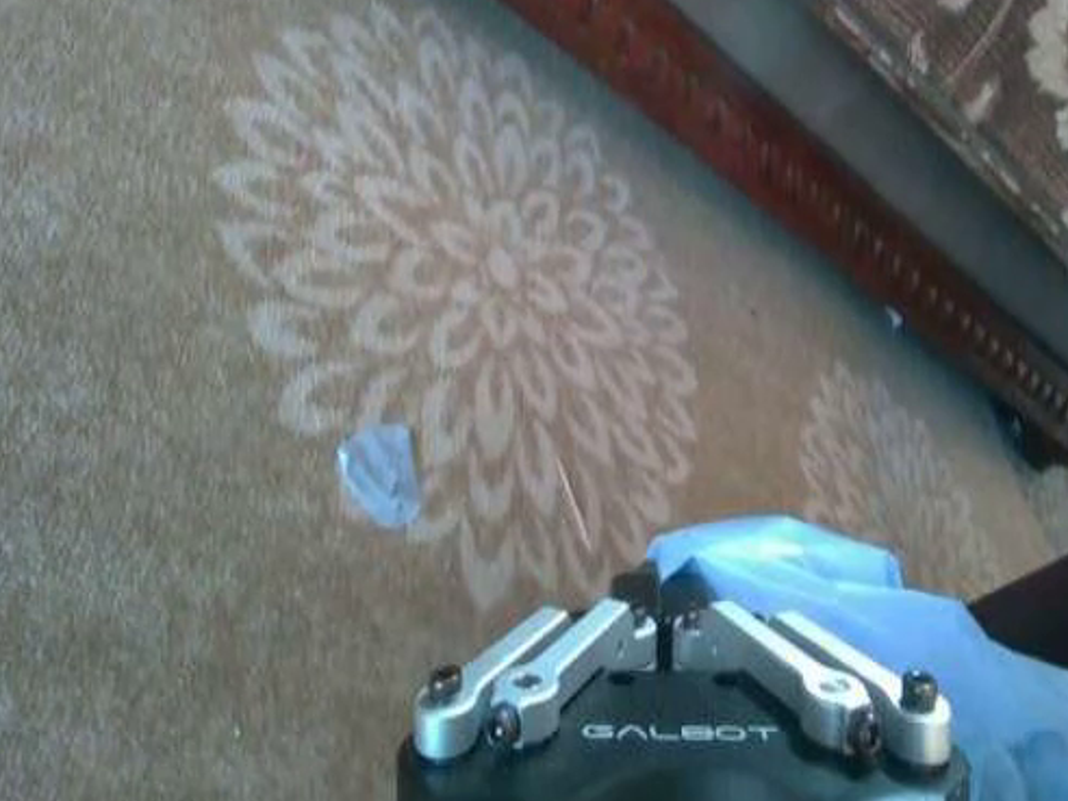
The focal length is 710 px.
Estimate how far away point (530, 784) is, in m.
0.111
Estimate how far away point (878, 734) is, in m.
0.122
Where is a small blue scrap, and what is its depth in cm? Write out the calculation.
Location: (378, 474)
Endpoints: (343, 485), (416, 471)
Size in pixels = √((416 - 343)² + (485 - 471)²) = 74 px
Physical size ≈ 4.7 cm
Distance from the camera = focal length · physical size / size in pixels = 710 · 4.7 / 74 = 45.1 cm
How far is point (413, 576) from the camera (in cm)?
45.2
